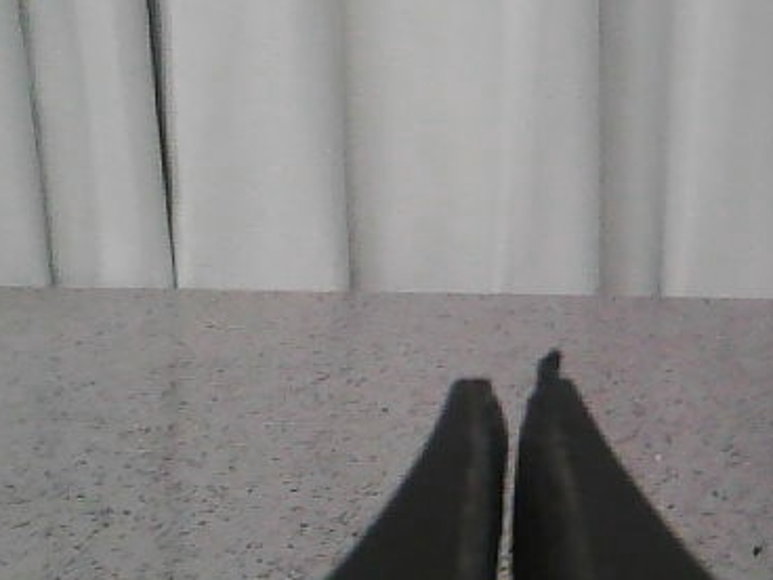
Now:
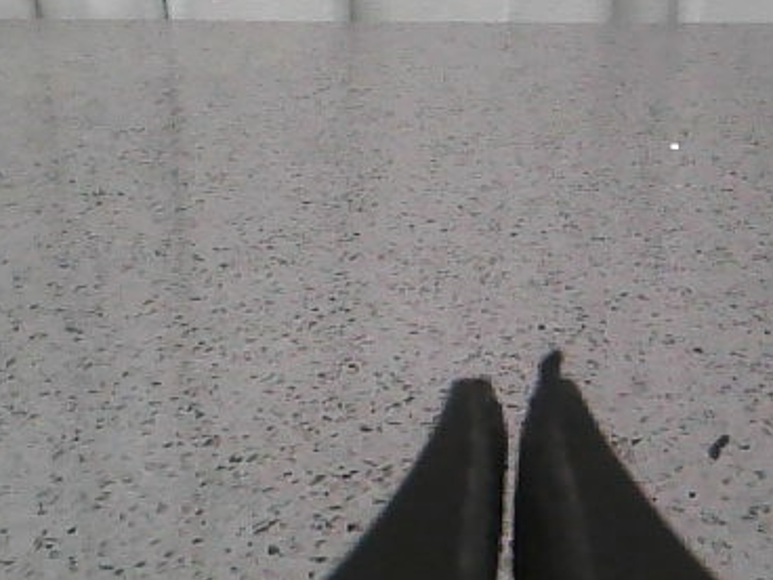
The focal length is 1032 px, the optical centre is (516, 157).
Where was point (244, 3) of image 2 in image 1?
[250, 273]
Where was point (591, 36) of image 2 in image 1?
[579, 313]
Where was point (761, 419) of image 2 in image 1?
out of view
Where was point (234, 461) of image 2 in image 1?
out of view
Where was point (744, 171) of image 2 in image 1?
[725, 488]
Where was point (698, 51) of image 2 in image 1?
[681, 334]
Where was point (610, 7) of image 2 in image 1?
[597, 280]
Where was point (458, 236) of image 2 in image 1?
hidden
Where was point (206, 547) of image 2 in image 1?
out of view
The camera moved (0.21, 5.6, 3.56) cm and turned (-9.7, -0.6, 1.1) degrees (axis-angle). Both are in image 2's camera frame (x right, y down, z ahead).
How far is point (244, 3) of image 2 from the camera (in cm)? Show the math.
In image 1: (250, 273)
Lens distortion: small
With the camera's turn undone = (250, 273) rotated by (9.7, 0.6, -1.1) degrees = (263, 103)
Parallax in y = 103 - 3 = 100 px
Pixels from centre = 103 - 157 = -54 px
Depth = (focal length · move down - pixels from centre · move ahead) / parallax = (1032 · 5.6 - (-54) · 3.56) / 100 = (5779.2 - (-192.24)) / 100 = 5971.44 / 100 = 59.7 cm
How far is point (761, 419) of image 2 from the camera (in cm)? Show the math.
In image 1: out of view, so can't triangulate
Depth ≈ 26.7 cm
